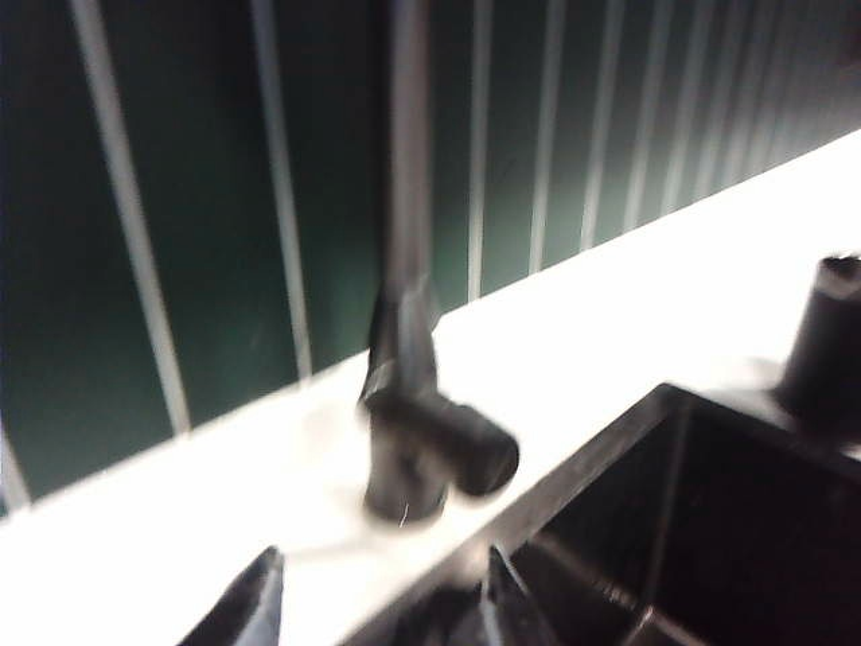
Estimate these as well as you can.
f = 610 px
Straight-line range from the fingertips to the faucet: 191 mm.
